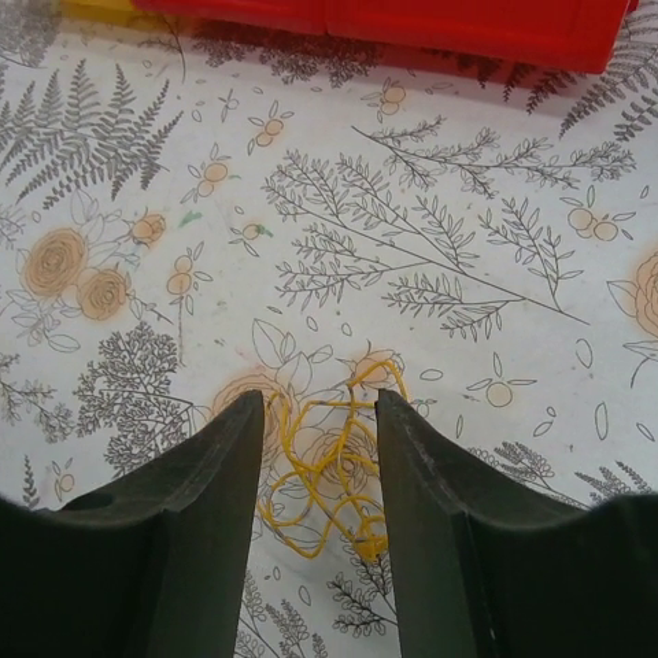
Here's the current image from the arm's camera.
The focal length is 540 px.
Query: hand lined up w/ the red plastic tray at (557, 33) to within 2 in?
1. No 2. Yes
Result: 1.
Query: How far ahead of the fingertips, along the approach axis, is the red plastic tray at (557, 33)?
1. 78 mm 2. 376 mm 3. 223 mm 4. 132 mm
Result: 4.
